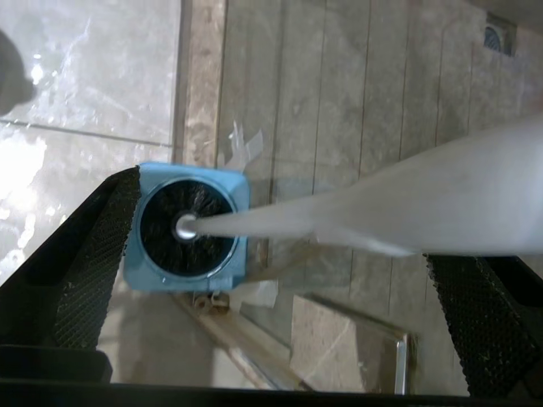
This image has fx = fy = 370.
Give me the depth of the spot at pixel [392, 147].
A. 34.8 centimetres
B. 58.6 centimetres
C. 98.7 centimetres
B
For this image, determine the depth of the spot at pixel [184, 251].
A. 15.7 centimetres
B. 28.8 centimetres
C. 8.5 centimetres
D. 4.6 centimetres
B
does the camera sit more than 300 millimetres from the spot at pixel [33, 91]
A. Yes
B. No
A
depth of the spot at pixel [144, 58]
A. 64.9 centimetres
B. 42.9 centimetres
B
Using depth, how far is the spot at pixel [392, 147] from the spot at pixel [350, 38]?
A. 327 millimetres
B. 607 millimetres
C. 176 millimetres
C
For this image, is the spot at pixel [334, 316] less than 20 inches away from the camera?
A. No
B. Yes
B
